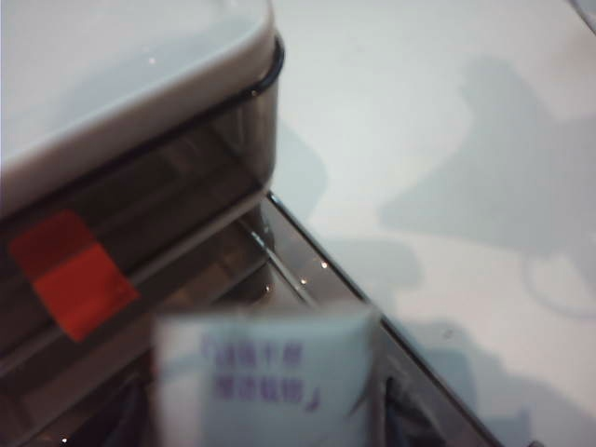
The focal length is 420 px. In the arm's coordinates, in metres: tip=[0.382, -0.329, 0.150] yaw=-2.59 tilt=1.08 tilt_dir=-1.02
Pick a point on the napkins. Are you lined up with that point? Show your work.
Napkins: at (271, 382)
Going straight down, the gripper lands at: (264, 393)
Gap right in the picture ≈ 0.001 m
Gap up in the picture ≈ 0.002 m
Picture right, in the arm's axes = (cos(yaw), sin(yaw)) = (cos(-2.59), sin(-2.59)) = (-0.852, -0.524)
Picture up, in the arm's axes = (-sin(yaw), cos(yaw)) = (0.524, -0.852)
Move = gap right * picture right + gap up * picture up = 0.001 * (-0.852, -0.524) + 0.002 * (0.524, -0.852) = (0.000, -0.002) m
Target = tip + move = (0.382, -0.329) + (0.000, -0.002) = (0.382, -0.331) m
Distance to move = sqrt(0.000^2 + (-0.002)^2) = 0.002 m
Lined up (within 0.02 m)? 0.002 < 0.02, so yes
